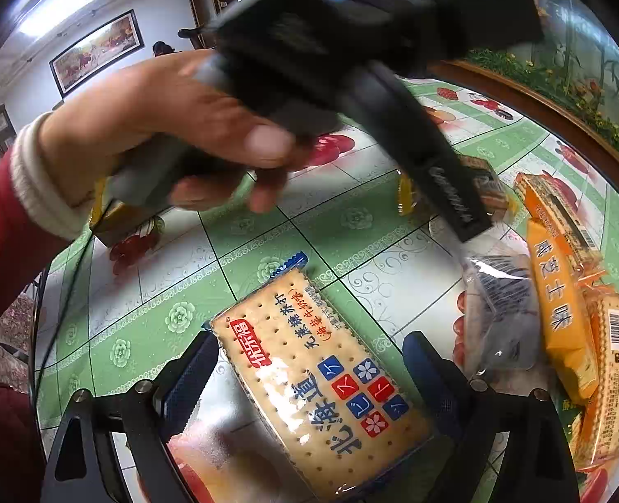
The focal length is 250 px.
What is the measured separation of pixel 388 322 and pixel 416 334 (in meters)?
0.024

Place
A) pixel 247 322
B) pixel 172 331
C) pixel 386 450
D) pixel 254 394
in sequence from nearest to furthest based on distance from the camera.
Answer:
pixel 386 450 → pixel 254 394 → pixel 247 322 → pixel 172 331

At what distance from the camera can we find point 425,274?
13.9 cm

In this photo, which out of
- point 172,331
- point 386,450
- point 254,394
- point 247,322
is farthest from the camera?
point 172,331

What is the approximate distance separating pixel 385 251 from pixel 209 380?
12.8 centimetres

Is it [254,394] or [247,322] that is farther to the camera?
[247,322]

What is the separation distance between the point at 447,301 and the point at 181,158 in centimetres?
15.3

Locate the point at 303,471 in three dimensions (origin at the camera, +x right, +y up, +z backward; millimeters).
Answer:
(-2, -85, -70)

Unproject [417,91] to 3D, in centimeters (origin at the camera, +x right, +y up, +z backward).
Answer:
(19.2, 28.8, -35.5)

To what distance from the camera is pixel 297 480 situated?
79 millimetres

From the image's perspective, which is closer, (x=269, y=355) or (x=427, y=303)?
(x=269, y=355)

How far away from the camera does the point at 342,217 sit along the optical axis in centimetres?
17.6

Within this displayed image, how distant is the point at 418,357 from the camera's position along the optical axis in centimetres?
9.1

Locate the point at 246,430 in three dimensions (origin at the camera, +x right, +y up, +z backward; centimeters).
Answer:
(-3.1, -8.7, -9.8)

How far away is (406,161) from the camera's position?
77 millimetres

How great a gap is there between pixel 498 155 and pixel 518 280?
8.40 inches

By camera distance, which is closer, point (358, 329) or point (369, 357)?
point (369, 357)

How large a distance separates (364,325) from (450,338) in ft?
0.156

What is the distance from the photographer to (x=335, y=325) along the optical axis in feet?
0.357

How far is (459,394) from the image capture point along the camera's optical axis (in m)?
0.062

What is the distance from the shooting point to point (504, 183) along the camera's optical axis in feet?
0.603

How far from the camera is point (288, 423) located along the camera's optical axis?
0.276 ft

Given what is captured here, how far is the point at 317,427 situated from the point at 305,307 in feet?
0.181
